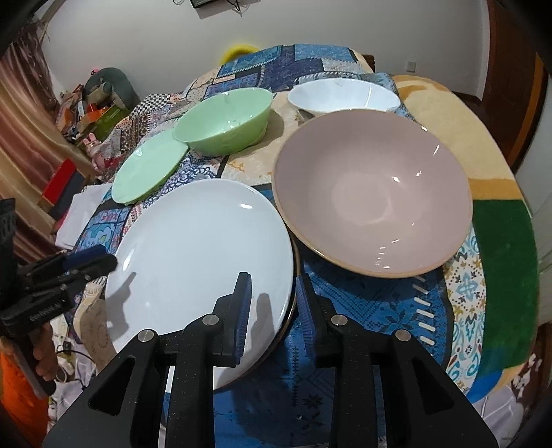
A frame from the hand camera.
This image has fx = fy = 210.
- Which lies at the greater depth: the surface at x=374, y=115 or the surface at x=318, y=359?
- The surface at x=374, y=115.
- 81 cm: is the surface at x=136, y=157 farther than that from the camera?
- Nope.
- Estimate the real-world distance between the surface at x=117, y=311 and the surface at x=318, y=359. Answer in cm.
- Roughly 19.1 cm.
- Can you tell how far the surface at x=116, y=297 is from the camera, in cm?
- Roughly 16.4 cm.
